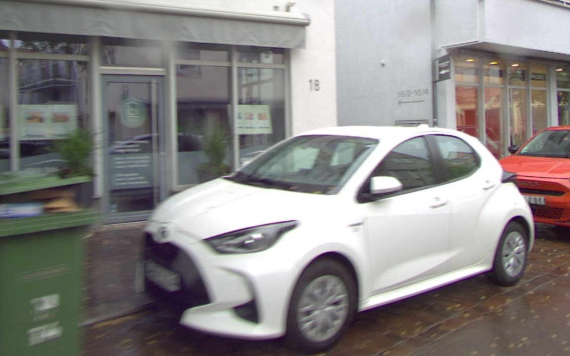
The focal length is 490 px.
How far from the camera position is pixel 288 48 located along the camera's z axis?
335 inches

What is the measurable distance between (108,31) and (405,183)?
4482 mm

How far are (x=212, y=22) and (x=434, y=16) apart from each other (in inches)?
249

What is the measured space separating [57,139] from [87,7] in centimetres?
183

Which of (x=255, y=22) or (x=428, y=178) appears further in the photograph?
(x=255, y=22)

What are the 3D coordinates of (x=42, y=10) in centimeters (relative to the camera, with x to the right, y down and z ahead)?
(-322, -213, 605)

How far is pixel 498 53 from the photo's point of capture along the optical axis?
12.3 m

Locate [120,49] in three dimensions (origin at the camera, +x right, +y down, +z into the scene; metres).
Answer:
(-3.19, -2.38, 9.03)

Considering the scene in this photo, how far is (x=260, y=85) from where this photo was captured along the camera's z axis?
10981mm

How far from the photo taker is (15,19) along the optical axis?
5883mm

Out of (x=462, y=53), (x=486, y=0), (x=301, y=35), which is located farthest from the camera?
(x=462, y=53)

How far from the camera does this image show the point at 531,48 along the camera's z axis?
12556 millimetres

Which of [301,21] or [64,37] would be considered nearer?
[64,37]

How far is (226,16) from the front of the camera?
752cm

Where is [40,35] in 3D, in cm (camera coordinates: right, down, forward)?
(-383, -214, 714)

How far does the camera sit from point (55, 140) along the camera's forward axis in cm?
655

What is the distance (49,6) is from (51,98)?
1.22 m

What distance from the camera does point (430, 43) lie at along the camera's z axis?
12.0 meters

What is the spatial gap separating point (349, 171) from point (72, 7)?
15.3 feet

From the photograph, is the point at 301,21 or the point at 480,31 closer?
the point at 301,21

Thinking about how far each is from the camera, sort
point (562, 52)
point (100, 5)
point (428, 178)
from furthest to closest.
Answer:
1. point (562, 52)
2. point (100, 5)
3. point (428, 178)

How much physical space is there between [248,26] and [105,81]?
2.42m

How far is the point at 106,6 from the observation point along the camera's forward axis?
21.2 feet
